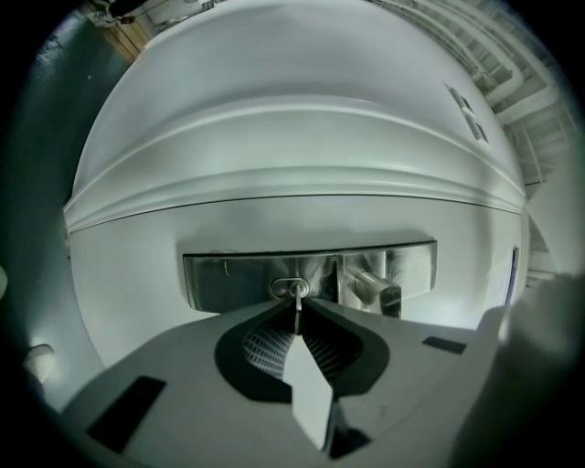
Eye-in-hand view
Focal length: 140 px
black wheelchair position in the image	no black wheelchair in this image
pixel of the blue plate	blue plate not visible
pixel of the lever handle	column 377, row 291
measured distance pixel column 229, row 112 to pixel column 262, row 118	0.045 meters
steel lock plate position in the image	column 228, row 280
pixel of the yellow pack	yellow pack not visible
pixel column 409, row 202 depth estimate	0.145 meters
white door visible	YES
